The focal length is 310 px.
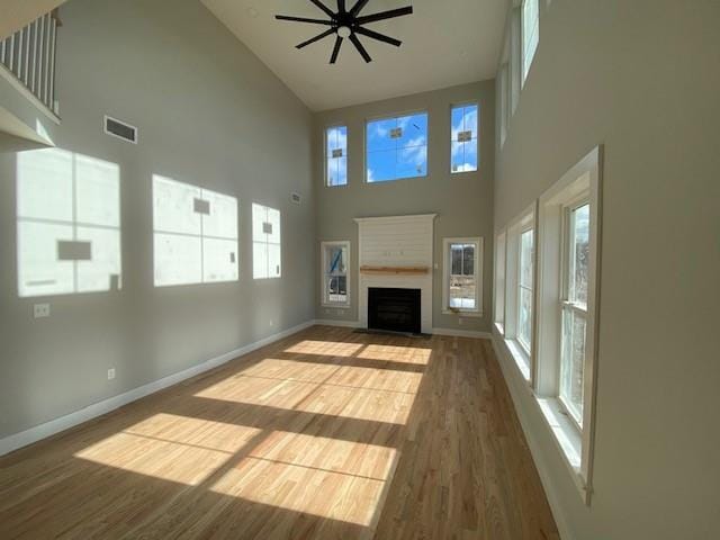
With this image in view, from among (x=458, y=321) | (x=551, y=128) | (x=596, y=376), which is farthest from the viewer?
(x=458, y=321)

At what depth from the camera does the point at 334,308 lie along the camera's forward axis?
727cm

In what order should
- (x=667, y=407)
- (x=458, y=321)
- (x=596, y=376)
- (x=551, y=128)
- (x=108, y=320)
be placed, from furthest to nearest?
(x=458, y=321) → (x=108, y=320) → (x=551, y=128) → (x=596, y=376) → (x=667, y=407)

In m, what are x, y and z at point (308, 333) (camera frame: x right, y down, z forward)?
(-1.08, 1.34, 6.45)

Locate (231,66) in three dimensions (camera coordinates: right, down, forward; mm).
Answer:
(-2010, -3168, 4773)

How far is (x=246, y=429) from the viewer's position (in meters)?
2.79

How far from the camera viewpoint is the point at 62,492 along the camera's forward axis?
6.59 ft

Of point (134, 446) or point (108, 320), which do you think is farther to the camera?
point (108, 320)

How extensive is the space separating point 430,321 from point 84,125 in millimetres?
6026

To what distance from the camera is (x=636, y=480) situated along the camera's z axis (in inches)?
39.6

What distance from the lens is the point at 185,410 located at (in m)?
3.13

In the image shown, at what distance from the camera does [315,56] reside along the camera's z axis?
5.38 m

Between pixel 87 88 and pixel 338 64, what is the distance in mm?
3988

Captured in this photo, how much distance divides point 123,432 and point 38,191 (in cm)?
219

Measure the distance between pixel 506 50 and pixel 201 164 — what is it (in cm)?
477

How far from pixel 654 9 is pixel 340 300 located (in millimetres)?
6701

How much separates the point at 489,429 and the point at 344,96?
6.66 meters

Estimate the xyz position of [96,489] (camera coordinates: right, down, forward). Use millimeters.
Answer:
(-1751, 1460, 2031)

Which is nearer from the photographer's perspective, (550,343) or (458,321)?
(550,343)

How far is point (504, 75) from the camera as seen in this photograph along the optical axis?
4.98 metres

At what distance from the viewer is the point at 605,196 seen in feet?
4.09

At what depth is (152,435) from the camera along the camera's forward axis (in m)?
2.66
